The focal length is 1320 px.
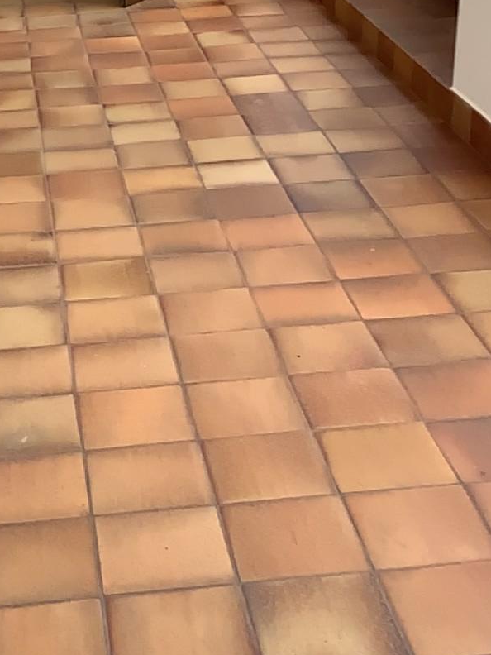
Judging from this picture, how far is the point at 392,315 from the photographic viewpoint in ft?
11.1

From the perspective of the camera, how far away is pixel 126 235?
3839 mm

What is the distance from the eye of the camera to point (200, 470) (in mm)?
2725

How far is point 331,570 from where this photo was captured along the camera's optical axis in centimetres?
243

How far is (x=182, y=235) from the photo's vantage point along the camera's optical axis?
151 inches

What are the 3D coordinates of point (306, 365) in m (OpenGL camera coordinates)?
(0.14, -0.09, -3.14)

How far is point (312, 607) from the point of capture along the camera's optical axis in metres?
2.33

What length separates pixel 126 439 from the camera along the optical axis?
282 centimetres

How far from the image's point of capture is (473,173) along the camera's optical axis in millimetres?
4273

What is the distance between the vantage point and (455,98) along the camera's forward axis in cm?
471

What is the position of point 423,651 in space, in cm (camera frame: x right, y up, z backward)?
(30, -54, -222)
